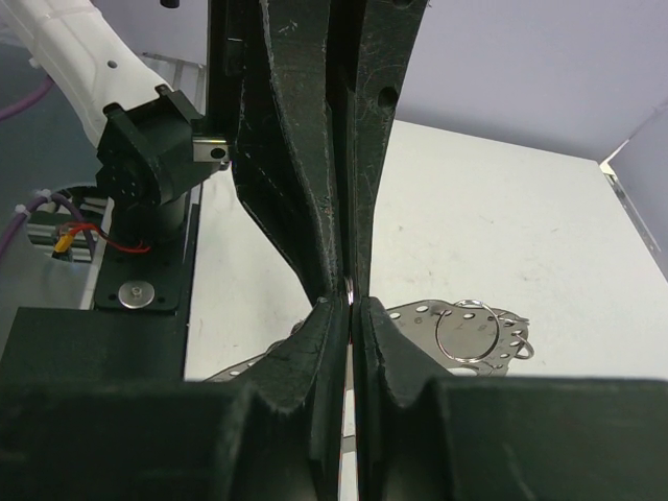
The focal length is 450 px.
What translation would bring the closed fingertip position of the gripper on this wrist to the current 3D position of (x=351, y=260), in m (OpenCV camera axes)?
(0.001, -0.015, 0.003)

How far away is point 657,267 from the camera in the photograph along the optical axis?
698 millimetres

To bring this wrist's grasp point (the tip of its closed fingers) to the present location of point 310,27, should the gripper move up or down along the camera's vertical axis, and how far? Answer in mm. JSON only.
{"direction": "up", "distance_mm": 85}

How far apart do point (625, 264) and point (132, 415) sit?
0.798 meters

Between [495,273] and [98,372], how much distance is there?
454 mm

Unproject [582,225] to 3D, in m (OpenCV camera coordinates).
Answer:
(0.400, -0.039, 0.703)

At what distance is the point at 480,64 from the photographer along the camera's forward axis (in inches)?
26.33

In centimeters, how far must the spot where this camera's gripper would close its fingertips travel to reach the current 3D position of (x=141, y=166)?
26.1

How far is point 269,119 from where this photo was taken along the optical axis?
0.543 feet

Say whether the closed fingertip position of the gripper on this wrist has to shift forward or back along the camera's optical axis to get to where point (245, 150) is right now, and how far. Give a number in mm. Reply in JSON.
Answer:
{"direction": "forward", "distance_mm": 25}

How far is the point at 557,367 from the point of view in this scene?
1.703 feet

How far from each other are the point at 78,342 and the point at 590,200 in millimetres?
768

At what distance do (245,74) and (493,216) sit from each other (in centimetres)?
55.6

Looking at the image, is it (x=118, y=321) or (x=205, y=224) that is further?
(x=205, y=224)

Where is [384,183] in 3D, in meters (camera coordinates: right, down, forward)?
(0.070, -0.092, 0.619)

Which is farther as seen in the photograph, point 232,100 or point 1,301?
point 1,301

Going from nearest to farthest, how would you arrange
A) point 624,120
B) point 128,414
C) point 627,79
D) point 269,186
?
point 128,414, point 269,186, point 627,79, point 624,120

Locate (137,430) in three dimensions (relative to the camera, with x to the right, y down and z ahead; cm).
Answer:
(-1.4, 1.3, 3.2)

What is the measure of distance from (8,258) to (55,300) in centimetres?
5.9

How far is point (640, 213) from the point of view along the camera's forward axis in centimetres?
79.3

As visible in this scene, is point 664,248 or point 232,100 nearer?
point 232,100

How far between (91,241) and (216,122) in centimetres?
31.0

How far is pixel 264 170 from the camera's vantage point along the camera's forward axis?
0.173 meters

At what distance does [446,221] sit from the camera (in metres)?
0.612

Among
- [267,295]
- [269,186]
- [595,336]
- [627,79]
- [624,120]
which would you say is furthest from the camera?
[624,120]

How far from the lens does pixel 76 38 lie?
0.350 m

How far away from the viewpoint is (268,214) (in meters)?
0.177
